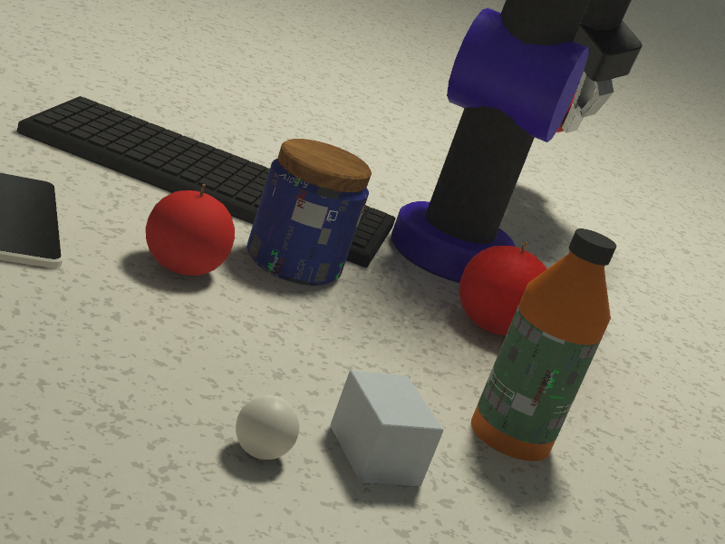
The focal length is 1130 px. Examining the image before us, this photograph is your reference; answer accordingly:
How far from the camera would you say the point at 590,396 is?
949 mm

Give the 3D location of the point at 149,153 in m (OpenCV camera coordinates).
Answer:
(-0.205, -0.114, 1.089)

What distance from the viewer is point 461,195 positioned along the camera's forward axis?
3.545 feet

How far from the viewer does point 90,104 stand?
1.164 m

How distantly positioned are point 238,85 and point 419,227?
48.2 centimetres

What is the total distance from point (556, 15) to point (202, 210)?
1.234 feet

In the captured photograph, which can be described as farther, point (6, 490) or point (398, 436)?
point (398, 436)

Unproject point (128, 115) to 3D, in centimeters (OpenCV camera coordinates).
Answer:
(-24.2, -16.2, 117.1)

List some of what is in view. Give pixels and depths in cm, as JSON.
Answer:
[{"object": "bottle", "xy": [546, 352], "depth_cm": 78.2}, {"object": "block", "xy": [385, 429], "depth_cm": 70.5}, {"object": "ball", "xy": [267, 427], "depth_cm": 68.7}, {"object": "jar", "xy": [309, 212], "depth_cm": 93.5}]

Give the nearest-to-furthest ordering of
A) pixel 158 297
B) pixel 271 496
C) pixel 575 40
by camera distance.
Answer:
pixel 271 496 < pixel 158 297 < pixel 575 40

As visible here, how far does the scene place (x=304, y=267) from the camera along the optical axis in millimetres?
955

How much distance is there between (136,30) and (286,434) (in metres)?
1.006

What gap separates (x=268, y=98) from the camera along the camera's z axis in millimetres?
1463

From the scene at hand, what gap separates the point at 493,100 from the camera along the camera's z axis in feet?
3.410

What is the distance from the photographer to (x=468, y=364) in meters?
0.932

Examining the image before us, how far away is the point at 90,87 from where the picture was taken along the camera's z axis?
1.270 metres

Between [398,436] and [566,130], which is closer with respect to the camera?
[398,436]

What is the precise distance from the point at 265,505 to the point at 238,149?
2.099 feet
